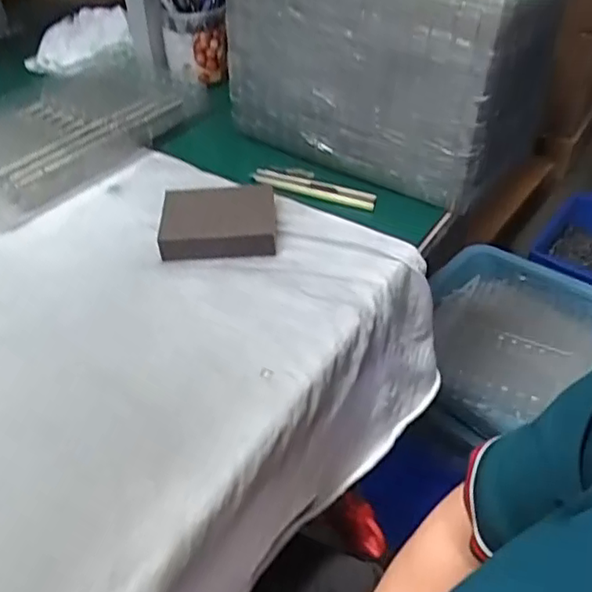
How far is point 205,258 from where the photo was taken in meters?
0.51

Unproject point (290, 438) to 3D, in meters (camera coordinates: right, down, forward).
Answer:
(-0.004, 0.094, 0.406)

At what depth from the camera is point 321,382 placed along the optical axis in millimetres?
423

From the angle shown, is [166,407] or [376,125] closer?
[166,407]

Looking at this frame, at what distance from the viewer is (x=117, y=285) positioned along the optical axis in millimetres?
484

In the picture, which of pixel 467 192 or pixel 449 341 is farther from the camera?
pixel 449 341

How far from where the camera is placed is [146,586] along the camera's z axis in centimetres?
32.5

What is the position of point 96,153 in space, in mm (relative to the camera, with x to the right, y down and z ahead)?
(-193, -137, 592)

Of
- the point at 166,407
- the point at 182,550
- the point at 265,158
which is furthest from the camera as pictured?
the point at 265,158

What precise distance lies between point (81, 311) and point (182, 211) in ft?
0.36

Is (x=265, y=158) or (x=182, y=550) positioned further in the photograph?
(x=265, y=158)

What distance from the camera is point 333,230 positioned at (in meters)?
0.53

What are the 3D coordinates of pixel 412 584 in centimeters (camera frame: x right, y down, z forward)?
(6.6, 16.4, 34.7)

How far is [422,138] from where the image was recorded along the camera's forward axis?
512mm

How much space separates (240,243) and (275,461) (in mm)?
179

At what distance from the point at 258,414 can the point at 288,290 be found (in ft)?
0.38

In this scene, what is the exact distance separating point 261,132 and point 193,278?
202 mm

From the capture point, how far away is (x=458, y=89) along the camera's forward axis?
450mm

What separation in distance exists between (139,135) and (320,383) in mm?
341

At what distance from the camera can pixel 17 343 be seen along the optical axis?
450mm

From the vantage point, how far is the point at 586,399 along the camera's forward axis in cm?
26.9

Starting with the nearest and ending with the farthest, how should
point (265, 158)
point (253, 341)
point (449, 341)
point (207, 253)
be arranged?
point (253, 341) → point (207, 253) → point (265, 158) → point (449, 341)

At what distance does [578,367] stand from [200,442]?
1.736 ft
